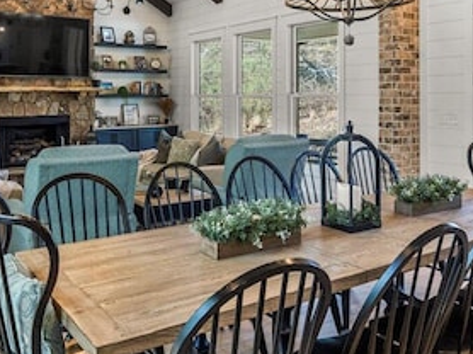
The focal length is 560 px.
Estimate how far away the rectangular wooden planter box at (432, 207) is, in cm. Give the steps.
Opposite edges: (394, 208), (461, 205)
Physical size ≈ 35.4 cm
Size in pixels = √((461 − 394)² + (208 − 205)²) = 67 px
Distance from the camera = focal length × physical size / size in pixels = 560 × 35.4 / 67 = 295.9 cm
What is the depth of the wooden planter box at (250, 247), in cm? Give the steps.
Opposite edges: (204, 250), (301, 241)
Physical size ≈ 37.9 cm
Size in pixels = √((301 − 204)² + (250 − 241)²) = 97 px
Distance from the camera = focal length × physical size / size in pixels = 560 × 37.9 / 97 = 218.8 cm
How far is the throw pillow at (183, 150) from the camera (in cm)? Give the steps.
Opposite edges: (169, 149), (199, 149)
Physical size ≈ 34.6 cm
Size in pixels = 199 − 169 = 30 px
Distance from the camera = focal length × physical size / size in pixels = 560 × 34.6 / 30 = 645.9 cm
